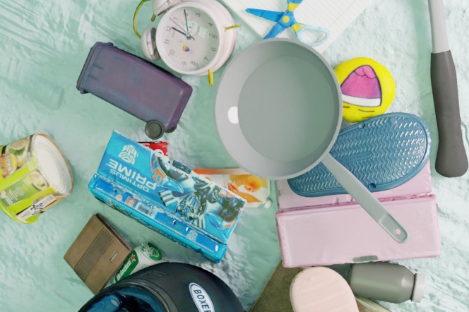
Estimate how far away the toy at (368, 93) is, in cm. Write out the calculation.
Opposite edges: (359, 56), (359, 121)
True span: about 9.2 cm
Span in the image = 121 - 56 = 65 px
Focal length: about 650 px
Distance = focal length * true span / span in the image = 650 * 9.2 / 65 = 92.0 cm
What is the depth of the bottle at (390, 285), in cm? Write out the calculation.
Opposite edges: (347, 278), (423, 288)
True span: about 11.8 cm
Span in the image = sqrt((423 - 347)^2 + (288 - 278)^2) = 77 px
Distance = focal length * true span / span in the image = 650 * 11.8 / 77 = 99.6 cm
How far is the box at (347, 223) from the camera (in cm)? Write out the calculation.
Opposite edges: (276, 228), (437, 209)
True span: about 24.1 cm
Span in the image = sqrt((437 - 276)^2 + (228 - 209)^2) = 162 px
Distance = focal length * true span / span in the image = 650 * 24.1 / 162 = 96.7 cm
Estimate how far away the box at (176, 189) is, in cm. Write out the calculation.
Opposite edges: (100, 160), (232, 231)
True span: about 23.9 cm
Span in the image = sqrt((232 - 100)^2 + (231 - 160)^2) = 150 px
Distance = focal length * true span / span in the image = 650 * 23.9 / 150 = 103.6 cm
